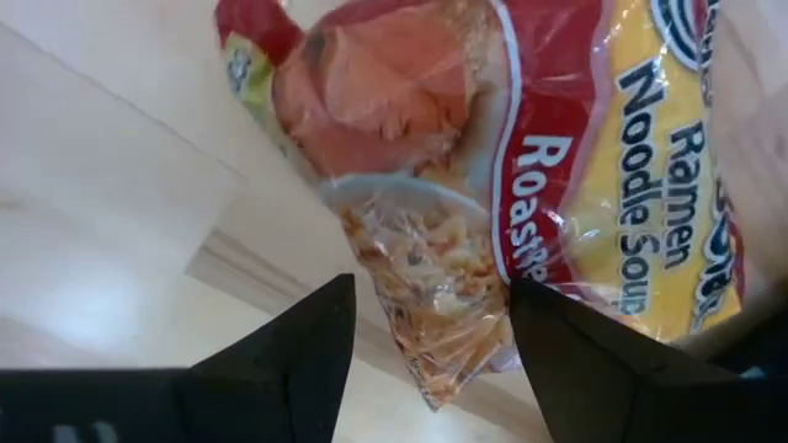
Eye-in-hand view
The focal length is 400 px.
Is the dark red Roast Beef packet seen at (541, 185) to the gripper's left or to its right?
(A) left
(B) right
B
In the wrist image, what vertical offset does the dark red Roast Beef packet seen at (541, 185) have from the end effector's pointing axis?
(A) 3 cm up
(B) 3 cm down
A
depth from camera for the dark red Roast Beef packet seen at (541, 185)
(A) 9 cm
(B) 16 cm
A
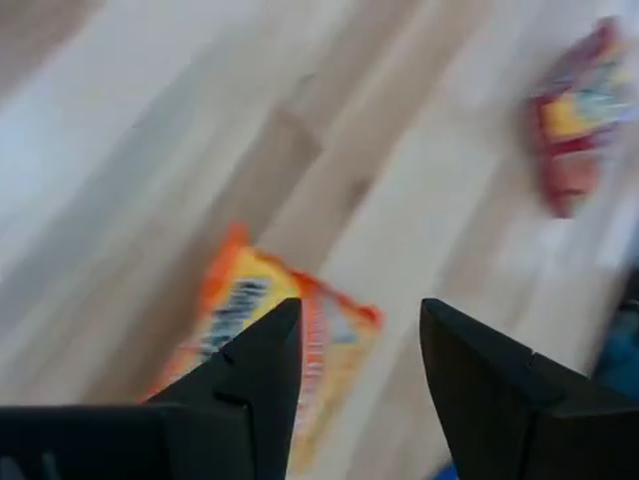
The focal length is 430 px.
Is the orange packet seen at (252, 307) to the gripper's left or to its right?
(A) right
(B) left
B
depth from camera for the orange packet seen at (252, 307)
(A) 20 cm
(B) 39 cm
A
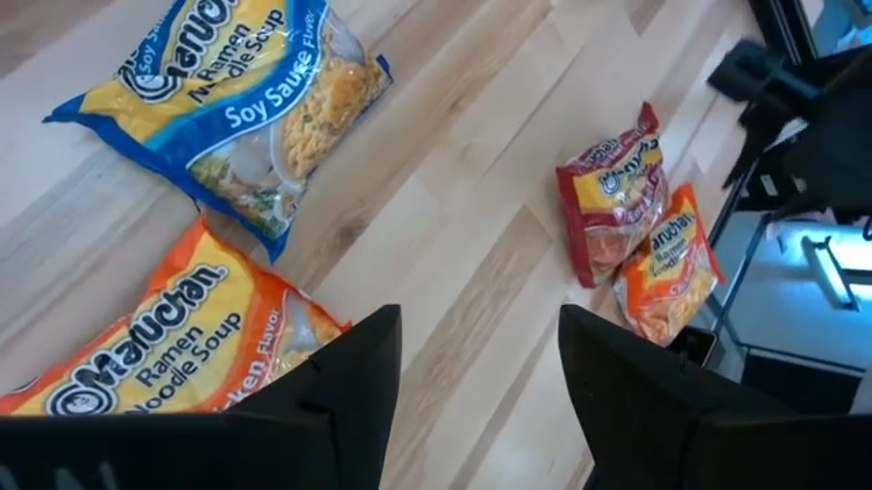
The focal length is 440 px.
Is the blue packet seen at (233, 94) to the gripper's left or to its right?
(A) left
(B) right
A
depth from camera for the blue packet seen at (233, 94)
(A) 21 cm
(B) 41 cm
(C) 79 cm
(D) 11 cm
A
